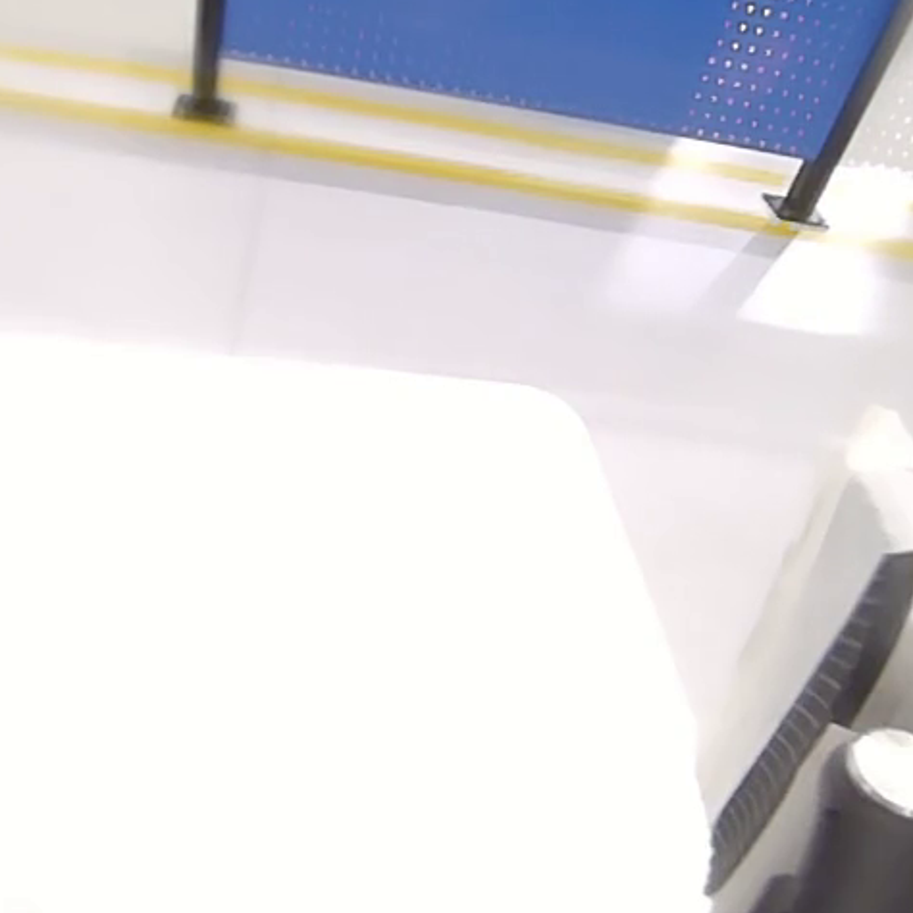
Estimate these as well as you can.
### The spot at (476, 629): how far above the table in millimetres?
0 mm

